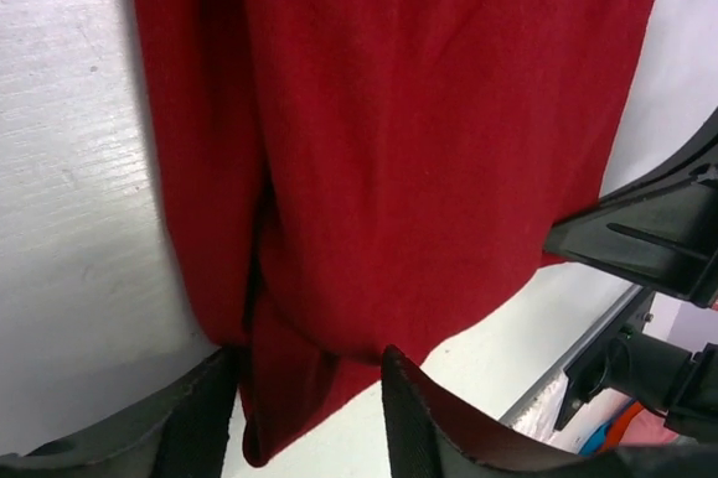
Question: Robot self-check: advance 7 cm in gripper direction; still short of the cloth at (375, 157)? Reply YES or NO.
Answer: NO

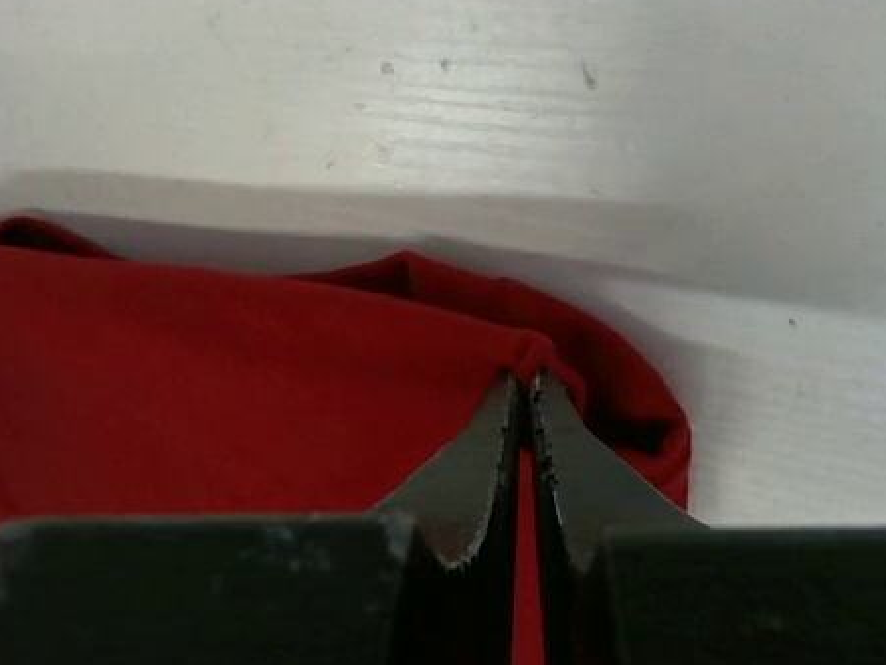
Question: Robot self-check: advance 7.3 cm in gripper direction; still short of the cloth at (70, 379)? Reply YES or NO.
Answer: NO

